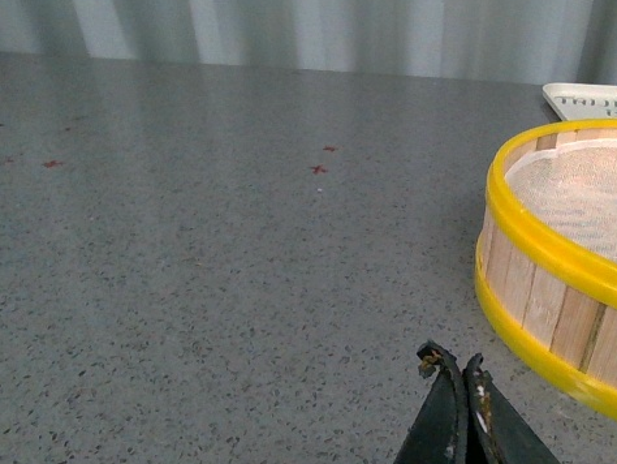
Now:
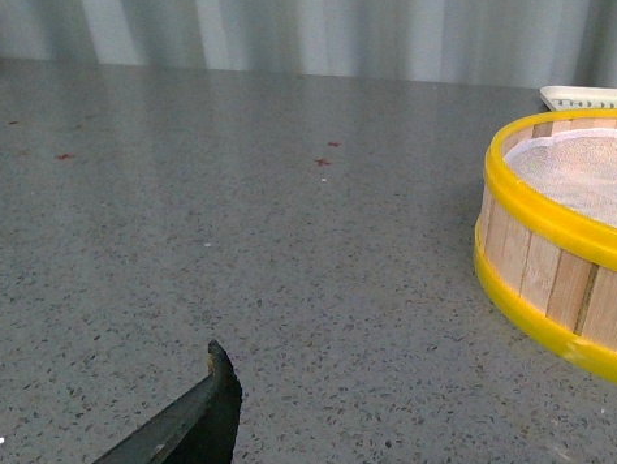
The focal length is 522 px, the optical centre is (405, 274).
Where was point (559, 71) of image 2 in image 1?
[562, 66]
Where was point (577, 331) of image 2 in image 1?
[582, 368]
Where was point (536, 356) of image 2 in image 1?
[540, 392]
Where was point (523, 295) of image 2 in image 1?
[527, 326]
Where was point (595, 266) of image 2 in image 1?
[603, 305]
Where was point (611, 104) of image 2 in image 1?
[615, 103]
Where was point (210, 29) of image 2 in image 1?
[203, 22]
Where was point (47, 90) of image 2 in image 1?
[35, 88]
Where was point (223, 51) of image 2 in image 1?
[216, 44]
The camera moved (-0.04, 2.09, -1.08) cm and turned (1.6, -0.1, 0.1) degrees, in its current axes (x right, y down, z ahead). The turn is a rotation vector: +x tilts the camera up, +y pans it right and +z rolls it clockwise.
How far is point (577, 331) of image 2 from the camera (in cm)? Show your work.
Same point in image 1: (582, 368)
Lens distortion: small
With the camera's turn undone = (582, 368) rotated by (-1.6, 0.1, -0.1) degrees = (584, 383)
Parallax in y = 383 - 331 = 52 px
Pixels from centre = 383 - 274 = 109 px
Depth = (focal length * move down - pixels from centre * move ahead) / parallax = (522 * 2.09 - 109 * (-1.08)) / 52 = (1090.98 - (-117.72)) / 52 = 1208.7 / 52 = 23.2 cm
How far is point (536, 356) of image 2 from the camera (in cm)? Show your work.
Same point in image 1: (540, 392)
Lens distortion: small
With the camera's turn undone = (540, 392) rotated by (-1.6, 0.1, -0.1) degrees = (542, 407)
Parallax in y = 407 - 356 = 51 px
Pixels from centre = 407 - 274 = 133 px
Depth = (focal length * move down - pixels from centre * move ahead) / parallax = (522 * 2.09 - 133 * (-1.08)) / 51 = (1090.98 - (-143.64)) / 51 = 1234.62 / 51 = 24.2 cm
